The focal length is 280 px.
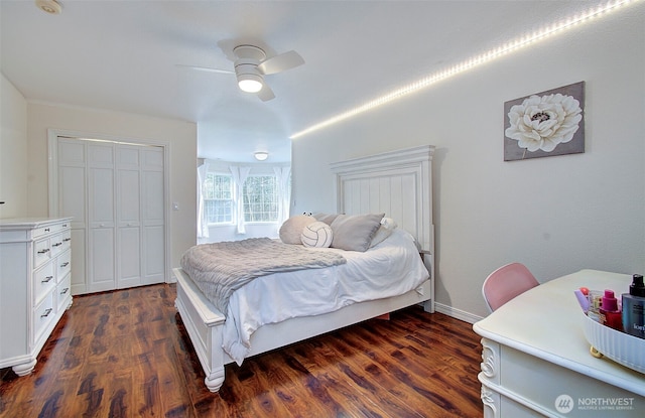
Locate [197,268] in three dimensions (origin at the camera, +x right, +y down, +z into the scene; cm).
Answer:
(-102, 48, 230)

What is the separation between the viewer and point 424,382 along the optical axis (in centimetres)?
179

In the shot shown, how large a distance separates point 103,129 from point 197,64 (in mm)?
2164

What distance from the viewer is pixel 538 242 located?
7.34 ft

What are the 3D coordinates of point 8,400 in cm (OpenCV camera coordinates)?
(-181, 111, 164)

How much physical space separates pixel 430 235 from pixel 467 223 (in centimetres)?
36

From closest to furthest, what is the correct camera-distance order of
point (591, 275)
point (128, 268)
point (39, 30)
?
point (591, 275)
point (39, 30)
point (128, 268)

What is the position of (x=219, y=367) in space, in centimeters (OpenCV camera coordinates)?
(-63, 96, 172)

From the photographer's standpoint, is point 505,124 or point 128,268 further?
point 128,268

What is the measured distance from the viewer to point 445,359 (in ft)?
6.73

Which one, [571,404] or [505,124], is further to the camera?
[505,124]

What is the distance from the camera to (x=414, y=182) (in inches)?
118

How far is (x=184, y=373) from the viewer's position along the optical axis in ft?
6.27

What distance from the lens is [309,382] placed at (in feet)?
5.94

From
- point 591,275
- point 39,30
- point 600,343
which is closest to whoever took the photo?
point 600,343

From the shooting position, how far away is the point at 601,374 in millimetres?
653

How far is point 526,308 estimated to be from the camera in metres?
1.04

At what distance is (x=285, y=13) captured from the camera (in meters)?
1.83

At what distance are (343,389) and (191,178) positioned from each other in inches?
148

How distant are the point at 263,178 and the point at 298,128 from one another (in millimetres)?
4029

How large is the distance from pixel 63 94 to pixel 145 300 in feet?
8.24

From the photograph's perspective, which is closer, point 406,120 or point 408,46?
point 408,46

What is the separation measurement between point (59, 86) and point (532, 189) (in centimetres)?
460
